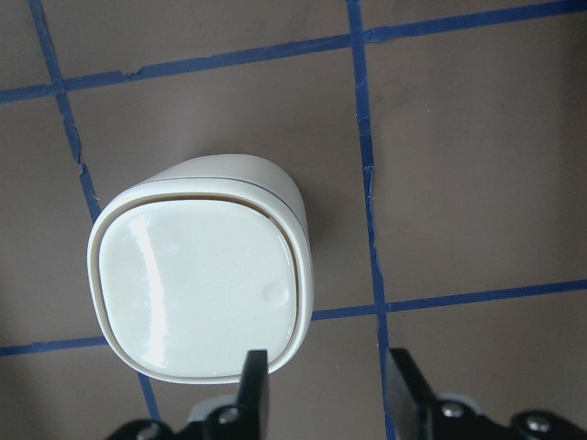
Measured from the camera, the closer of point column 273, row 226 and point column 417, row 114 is point column 273, row 226.
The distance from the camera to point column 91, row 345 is 41.8 centimeters.
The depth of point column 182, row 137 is 35.3 centimeters.
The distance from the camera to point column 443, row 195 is 36.5 centimeters.
